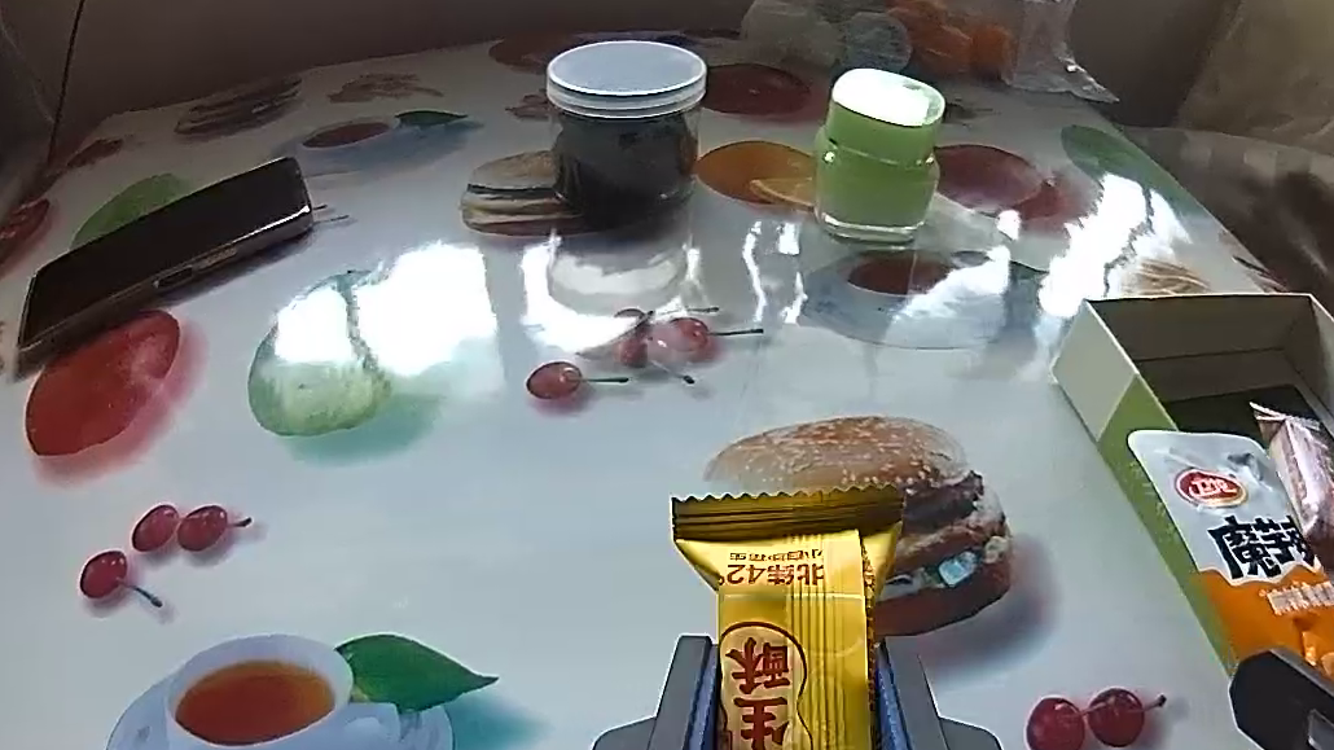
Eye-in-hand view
Along the camera's viewing axis, the green jar is 31 centimeters out.
The green jar measures 5 centimeters across.
Between the phone at 249,213 and the green jar at 874,149, the distance is 29 centimeters.
